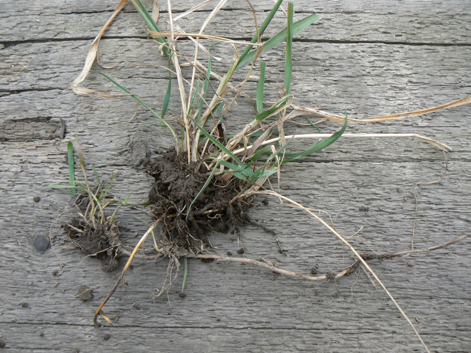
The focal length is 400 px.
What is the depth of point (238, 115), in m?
0.267
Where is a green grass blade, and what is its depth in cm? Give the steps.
Location: (288, 50)
Endpoints: (286, 93), (290, 2)
Size in pixels = √((290 - 286)² + (93 - 2)²) = 91 px
Actual size ≈ 5.3 cm
Depth = focal length × actual size / size in pixels = 400 × 5.3 / 91 = 23.3 cm
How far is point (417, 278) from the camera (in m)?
0.261
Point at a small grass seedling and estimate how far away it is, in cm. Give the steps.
Location: (94, 213)
Endpoints: (74, 140), (110, 272)
Size in pixels = √((110 - 74)² + (272 - 140)²) = 137 px
Actual size ≈ 8.8 cm
Depth = focal length × actual size / size in pixels = 400 × 8.8 / 137 = 25.7 cm
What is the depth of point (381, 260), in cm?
26.1
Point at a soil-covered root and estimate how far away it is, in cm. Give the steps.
Location: (182, 196)
Endpoints: (145, 166), (238, 232)
Size in pixels = √((238 - 145)² + (232 - 166)²) = 114 px
Actual size ≈ 7.1 cm
Depth = focal length × actual size / size in pixels = 400 × 7.1 / 114 = 24.9 cm
